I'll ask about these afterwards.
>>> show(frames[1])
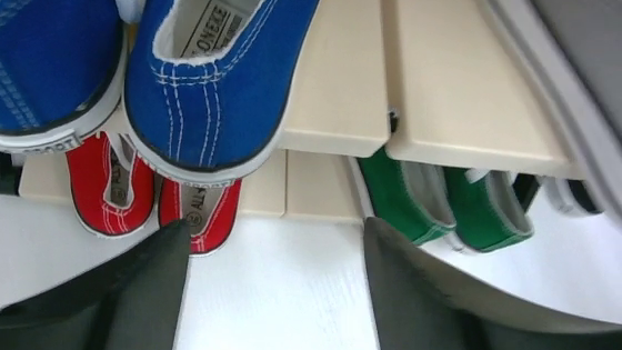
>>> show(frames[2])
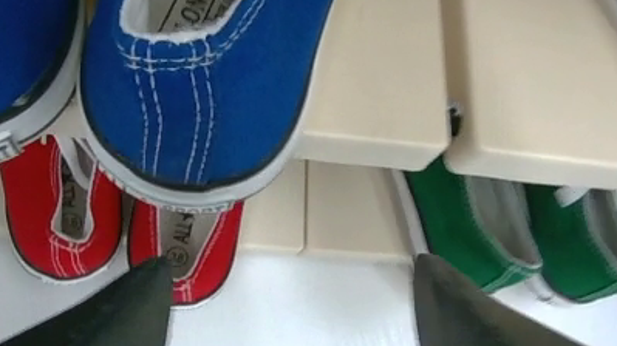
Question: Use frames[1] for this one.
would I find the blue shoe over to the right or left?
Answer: left

